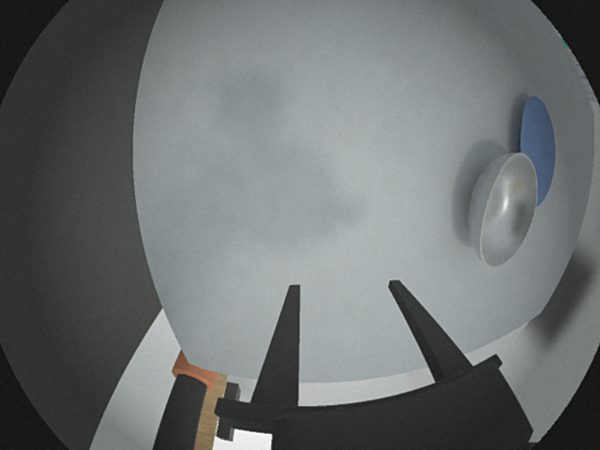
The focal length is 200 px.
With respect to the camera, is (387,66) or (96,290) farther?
(96,290)

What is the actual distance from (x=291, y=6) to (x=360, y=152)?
14.4 cm

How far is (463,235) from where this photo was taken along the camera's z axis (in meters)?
0.17

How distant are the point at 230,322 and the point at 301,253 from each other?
0.425 ft

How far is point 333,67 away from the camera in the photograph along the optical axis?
0.388 feet

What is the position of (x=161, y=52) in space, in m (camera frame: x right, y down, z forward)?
(-0.124, -0.155, 0.101)

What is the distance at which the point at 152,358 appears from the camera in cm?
135.0

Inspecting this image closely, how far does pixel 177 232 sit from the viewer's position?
166 mm

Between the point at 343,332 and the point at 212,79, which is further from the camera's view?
the point at 343,332

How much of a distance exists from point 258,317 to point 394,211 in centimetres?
18.0

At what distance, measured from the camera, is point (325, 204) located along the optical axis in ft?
0.52

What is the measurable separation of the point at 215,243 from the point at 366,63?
201mm

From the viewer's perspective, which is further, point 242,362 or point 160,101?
point 242,362

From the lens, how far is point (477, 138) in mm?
134

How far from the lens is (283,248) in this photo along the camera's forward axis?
0.571 ft

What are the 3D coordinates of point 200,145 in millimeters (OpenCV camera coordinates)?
(-80, -64, 139)

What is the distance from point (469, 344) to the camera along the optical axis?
28.5cm

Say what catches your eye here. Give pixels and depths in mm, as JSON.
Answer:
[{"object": "bowl", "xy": [502, 208], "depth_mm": 155}]
